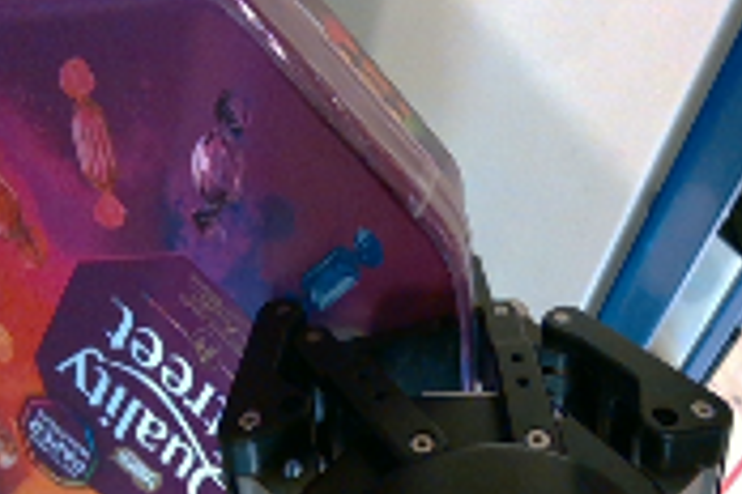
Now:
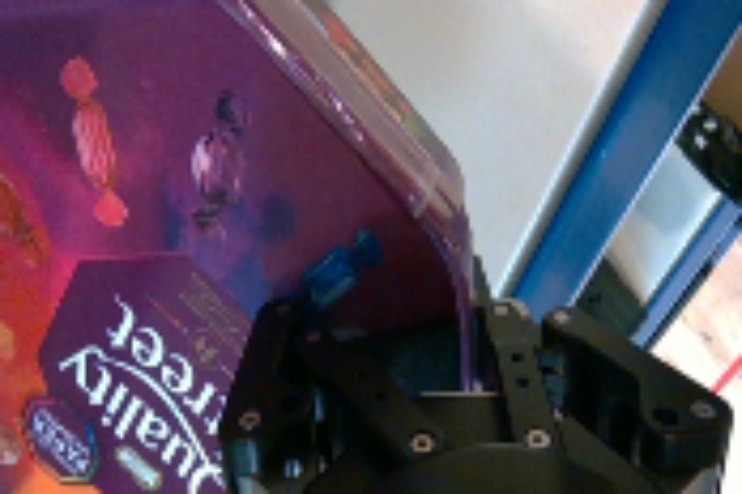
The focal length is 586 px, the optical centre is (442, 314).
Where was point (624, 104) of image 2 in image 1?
[663, 203]
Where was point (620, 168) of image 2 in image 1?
[661, 266]
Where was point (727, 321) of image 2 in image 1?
out of view
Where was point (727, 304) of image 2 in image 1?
out of view
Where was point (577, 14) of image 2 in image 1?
[609, 118]
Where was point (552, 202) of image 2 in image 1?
[591, 306]
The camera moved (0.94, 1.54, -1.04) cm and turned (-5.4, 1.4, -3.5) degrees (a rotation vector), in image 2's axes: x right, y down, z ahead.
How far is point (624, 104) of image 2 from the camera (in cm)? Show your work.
Match in image 1: (663, 203)
Lens distortion: too large to triangulate
Depth by eye ~ 23.7 cm
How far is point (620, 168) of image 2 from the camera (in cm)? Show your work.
Match in image 1: (661, 266)
Lens distortion: too large to triangulate
Depth by eye ~ 25.5 cm
